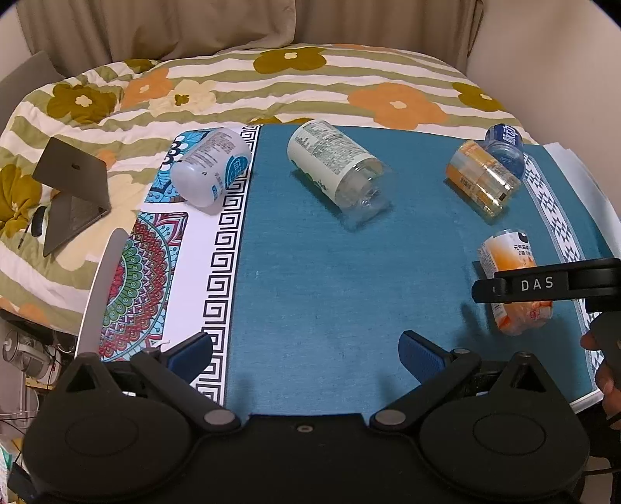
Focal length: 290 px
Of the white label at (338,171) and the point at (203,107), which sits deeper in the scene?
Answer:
the point at (203,107)
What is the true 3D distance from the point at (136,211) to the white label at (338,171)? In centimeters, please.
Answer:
49.8 centimeters
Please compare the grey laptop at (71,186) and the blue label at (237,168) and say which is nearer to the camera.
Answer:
the blue label
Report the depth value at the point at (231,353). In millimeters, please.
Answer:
227 millimeters
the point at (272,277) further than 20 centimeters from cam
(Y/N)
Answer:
Y
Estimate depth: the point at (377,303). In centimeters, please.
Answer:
24.8 centimeters
